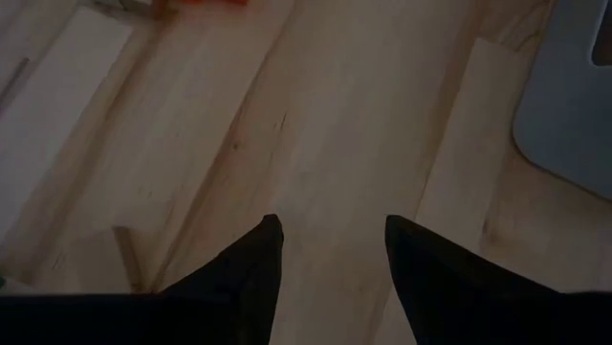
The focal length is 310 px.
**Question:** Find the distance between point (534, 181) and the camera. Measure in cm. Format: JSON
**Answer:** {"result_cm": 21.9}

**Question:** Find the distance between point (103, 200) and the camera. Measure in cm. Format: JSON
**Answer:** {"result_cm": 19.3}

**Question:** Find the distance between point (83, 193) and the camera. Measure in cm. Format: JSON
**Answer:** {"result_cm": 19.3}

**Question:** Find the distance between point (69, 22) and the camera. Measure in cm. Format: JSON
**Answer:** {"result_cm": 21.3}

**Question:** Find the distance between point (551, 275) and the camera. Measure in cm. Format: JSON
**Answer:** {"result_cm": 20.7}

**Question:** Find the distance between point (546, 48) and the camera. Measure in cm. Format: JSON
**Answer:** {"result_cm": 21.9}

